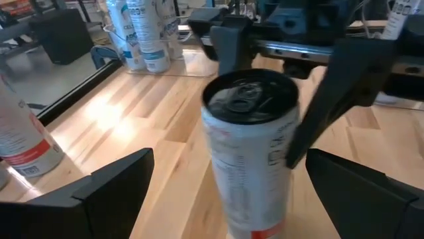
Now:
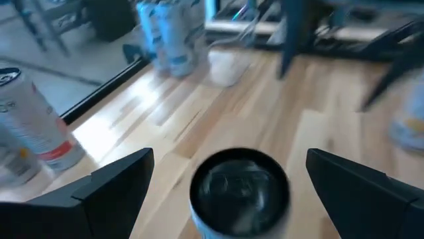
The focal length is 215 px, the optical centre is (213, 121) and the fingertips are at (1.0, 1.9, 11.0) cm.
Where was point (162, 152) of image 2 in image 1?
[154, 141]
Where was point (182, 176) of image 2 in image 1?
[180, 159]
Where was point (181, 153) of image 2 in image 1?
[175, 139]
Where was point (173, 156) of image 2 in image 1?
[167, 143]
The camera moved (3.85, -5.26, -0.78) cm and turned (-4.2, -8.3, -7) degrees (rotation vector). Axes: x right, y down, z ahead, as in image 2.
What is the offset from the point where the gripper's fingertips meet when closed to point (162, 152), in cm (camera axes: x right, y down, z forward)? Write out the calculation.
In image 1: (154, 141)
Lens distortion: small
With the camera's turn undone = (154, 141) rotated by (4.2, 8.3, 7) degrees = (186, 120)
Disparity in y = 120 − 152 = -32 px
Pixels from centre = 120 − 121 = -1 px
Depth = (focal length × move down − pixels from centre × move ahead) ÷ disparity = (215 × (-5.26) − (-1) × (-0.78)) ÷ (-32) = (-1130.9 − 0.78) ÷ (-32) = -1131.68 ÷ (-32) = 35.4 cm
Right of the camera = (x − centre x) × depth ÷ focal length = (162 − 213) × 35.4 ÷ 215 = -8.4 cm
Down from the camera = (y − centre y) × depth ÷ focal length = (152 − 121) × 35.4 ÷ 215 = 5.1 cm
Offset = (right, down, depth) − fingertips = (-8.4, 5.1, 35.4) − (1.0, 1.9, 11.0) = (-9.4, 3.2, 24.4) cm
If I closed now, would that point be between the fingertips? no
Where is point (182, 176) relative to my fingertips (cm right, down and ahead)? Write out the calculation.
In image 1: (180, 159)
Lens distortion: small
With the camera's turn undone = (180, 159) rotated by (4.2, 8.3, 7) degrees = (208, 140)
Disparity in y = 140 − 176 = -36 px
Pixels from centre = 140 − 121 = 19 px
Depth = (focal length × move down − pixels from centre × move ahead) ÷ disparity = (215 × (-5.26) − 19 × (-0.78)) ÷ (-36) = (-1130.9 − (-14.82)) ÷ (-36) = -1116.08 ÷ (-36) = 31.0 cm
Right of the camera = (x − centre x) × depth ÷ focal length = (182 − 213) × 31.0 ÷ 215 = -4.5 cm
Down from the camera = (y − centre y) × depth ÷ focal length = (176 − 121) × 31.0 ÷ 215 = 7.9 cm
Offset = (right, down, depth) − fingertips = (-4.5, 7.9, 31.0) − (1.0, 1.9, 11.0) = (-5.5, 6.0, 20.0) cm
If I closed now, would that point be between the fingertips? no
